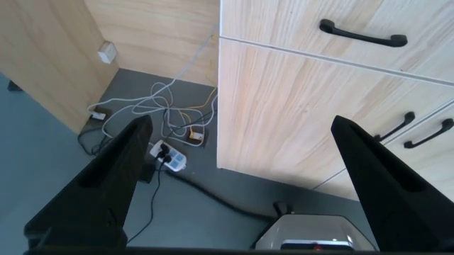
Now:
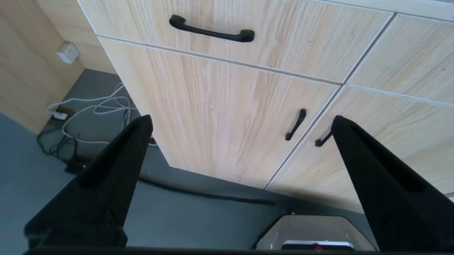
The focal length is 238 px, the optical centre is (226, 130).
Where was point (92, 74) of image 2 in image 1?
[127, 74]
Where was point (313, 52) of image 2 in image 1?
out of view
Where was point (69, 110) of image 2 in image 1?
[107, 110]
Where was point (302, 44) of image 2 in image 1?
out of view
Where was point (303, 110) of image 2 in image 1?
[412, 113]
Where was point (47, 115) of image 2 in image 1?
[86, 115]
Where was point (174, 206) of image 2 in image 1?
[222, 207]
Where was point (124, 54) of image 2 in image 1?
[239, 56]
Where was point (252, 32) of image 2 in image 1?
[405, 37]
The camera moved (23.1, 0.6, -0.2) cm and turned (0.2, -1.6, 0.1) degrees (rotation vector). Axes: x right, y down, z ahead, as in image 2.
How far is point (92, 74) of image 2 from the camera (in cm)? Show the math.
In image 1: (127, 74)
Lens distortion: small
Without the rotation = (127, 74) rotated by (-0.2, 1.6, -0.1) degrees = (135, 76)
Parallax in x = 135 − 92 = 43 px
Pixels from centre = 135 − 226 = -91 px
Depth = (focal length × move right − pixels from centre × move ahead) / parallax = (238 × 23.1 − (-91) × (-0.2)) / 43 = (5497.8 − 18.2) / 43 = 5479.6 / 43 = 127.4 cm
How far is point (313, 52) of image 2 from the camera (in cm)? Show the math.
In image 1: out of view, so can't triangulate
Depth by eye ≈ 34.8 cm
